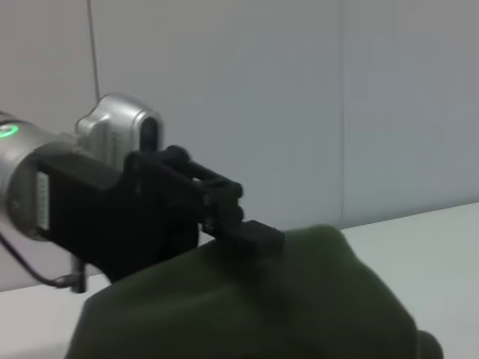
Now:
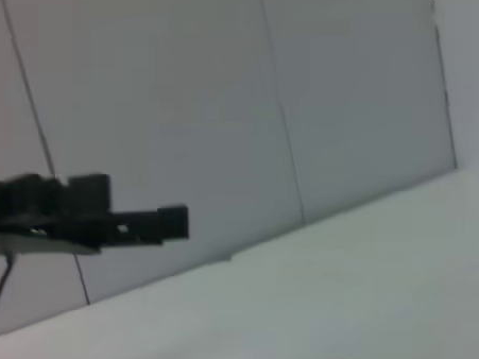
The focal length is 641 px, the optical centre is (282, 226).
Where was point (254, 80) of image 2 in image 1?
[316, 72]
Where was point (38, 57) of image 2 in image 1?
[105, 21]
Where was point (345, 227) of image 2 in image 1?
[383, 237]
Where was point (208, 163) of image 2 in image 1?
[256, 150]
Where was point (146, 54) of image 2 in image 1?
[211, 32]
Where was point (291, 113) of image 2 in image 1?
[348, 111]
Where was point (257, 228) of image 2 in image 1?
[294, 222]
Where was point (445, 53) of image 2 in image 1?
out of view
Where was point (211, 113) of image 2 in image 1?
[267, 100]
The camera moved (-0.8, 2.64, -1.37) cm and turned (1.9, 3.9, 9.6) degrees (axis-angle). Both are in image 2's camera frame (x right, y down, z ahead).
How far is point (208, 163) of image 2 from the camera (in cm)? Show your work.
Match in image 1: (256, 150)
Lens distortion: small
Without the rotation = (256, 150) rotated by (-1.9, -3.9, -9.6) degrees = (202, 180)
Disparity in y = 180 - 163 = 17 px
Pixels from centre = 180 - 226 = -46 px
Depth = (focal length * move down - pixels from centre * move ahead) / disparity = (641 * 2.64 - (-46) * (-1.37)) / 17 = (1692.24 - 63.02) / 17 = 1629.22 / 17 = 95.8 cm
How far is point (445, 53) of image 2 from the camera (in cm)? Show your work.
Match in image 1: out of view, so can't triangulate
Estimated depth ~ 127.2 cm
